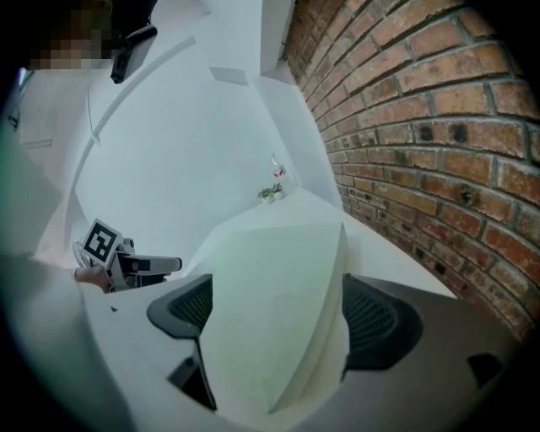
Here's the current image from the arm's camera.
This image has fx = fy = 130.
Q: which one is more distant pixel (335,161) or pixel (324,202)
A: Pixel (335,161).
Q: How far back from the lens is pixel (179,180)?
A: 773 mm.
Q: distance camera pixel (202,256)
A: 482 mm.
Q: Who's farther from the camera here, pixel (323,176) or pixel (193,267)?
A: Pixel (323,176).
